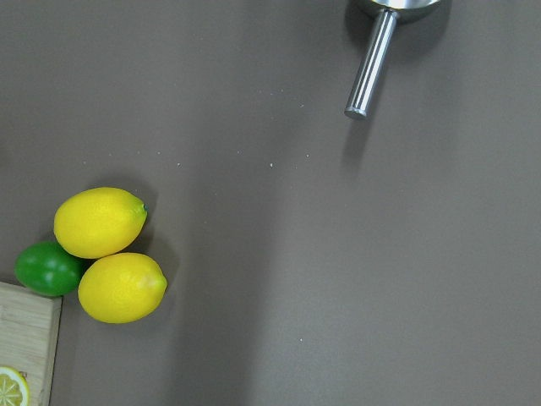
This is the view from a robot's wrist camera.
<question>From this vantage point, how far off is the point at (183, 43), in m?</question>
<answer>0.41 metres.</answer>
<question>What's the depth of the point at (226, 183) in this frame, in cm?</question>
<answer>40 centimetres.</answer>
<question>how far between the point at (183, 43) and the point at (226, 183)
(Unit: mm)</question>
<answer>153 millimetres.</answer>
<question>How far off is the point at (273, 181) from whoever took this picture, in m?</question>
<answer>0.39 metres.</answer>
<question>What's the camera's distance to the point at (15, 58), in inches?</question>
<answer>17 inches.</answer>
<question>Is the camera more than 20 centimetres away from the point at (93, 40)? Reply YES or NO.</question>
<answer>YES.</answer>
